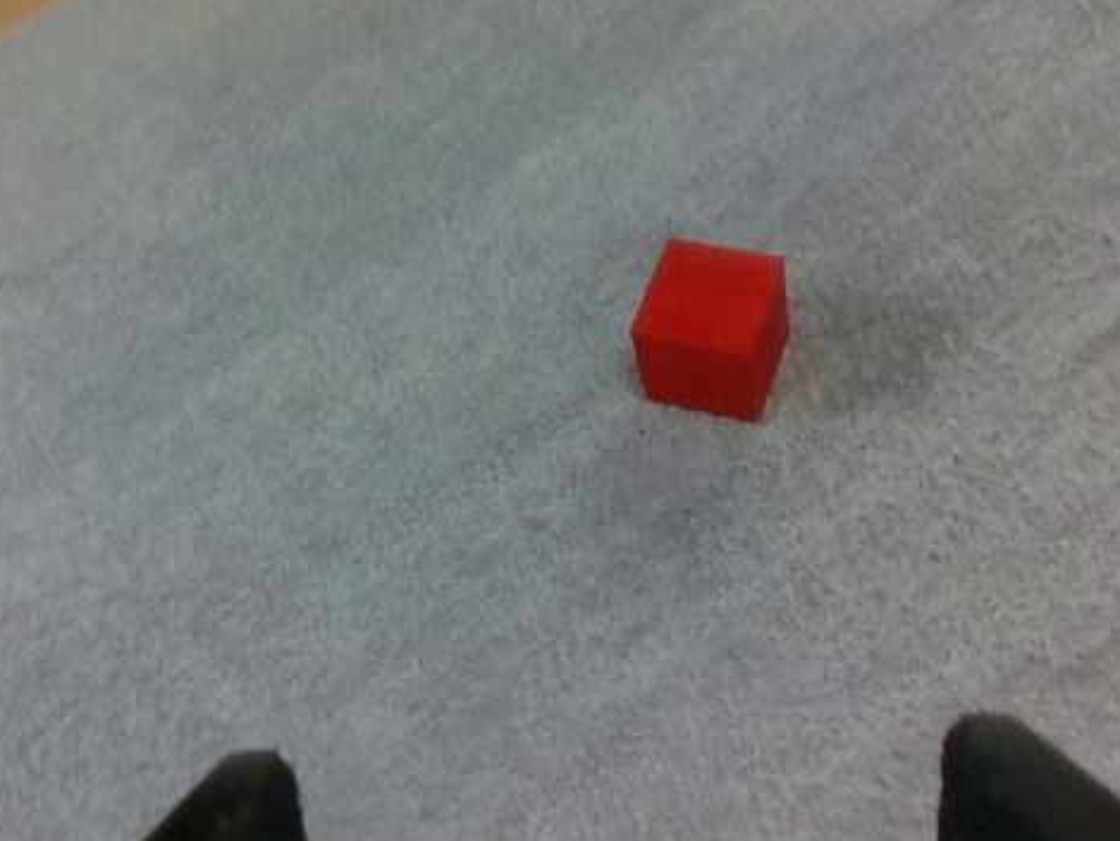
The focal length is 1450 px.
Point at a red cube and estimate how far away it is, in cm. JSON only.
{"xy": [710, 328], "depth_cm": 44.4}
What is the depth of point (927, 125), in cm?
51.9
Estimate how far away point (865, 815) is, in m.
0.392
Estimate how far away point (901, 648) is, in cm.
41.6
